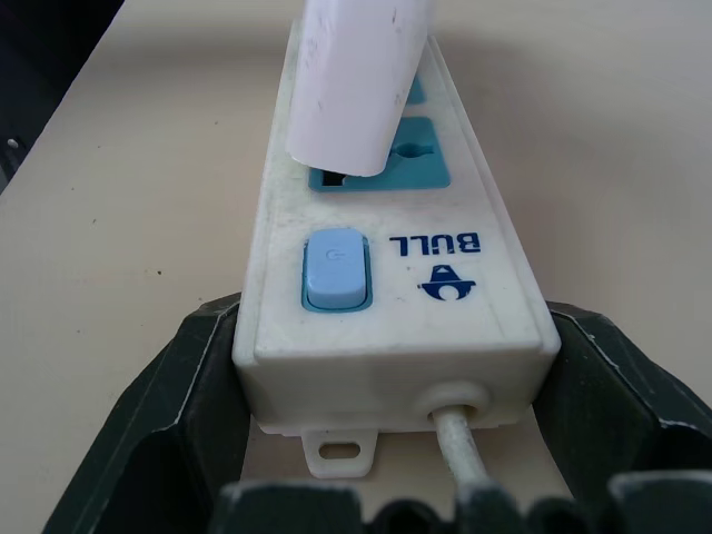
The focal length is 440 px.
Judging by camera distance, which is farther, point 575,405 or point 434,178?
point 434,178

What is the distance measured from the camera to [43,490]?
91 millimetres

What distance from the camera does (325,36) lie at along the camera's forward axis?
0.07 m

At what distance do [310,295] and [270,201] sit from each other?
0.089ft

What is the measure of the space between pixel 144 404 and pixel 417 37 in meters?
0.07

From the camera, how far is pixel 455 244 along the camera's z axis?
0.281 ft

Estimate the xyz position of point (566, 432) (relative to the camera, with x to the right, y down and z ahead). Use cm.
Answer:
(3.6, 2.7, 7.2)

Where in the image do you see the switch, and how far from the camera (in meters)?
(335, 267), 0.079 meters

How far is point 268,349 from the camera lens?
0.231 feet

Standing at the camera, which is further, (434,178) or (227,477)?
(434,178)

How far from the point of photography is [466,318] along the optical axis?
7.4 cm

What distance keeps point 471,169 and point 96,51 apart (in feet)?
0.72

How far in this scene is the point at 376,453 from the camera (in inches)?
3.85

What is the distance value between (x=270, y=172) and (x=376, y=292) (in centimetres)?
4.0

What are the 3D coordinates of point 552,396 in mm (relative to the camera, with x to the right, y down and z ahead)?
(35, 23, 76)

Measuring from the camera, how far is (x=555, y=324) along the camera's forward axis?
0.250 feet

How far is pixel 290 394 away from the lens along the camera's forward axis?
7.7 cm
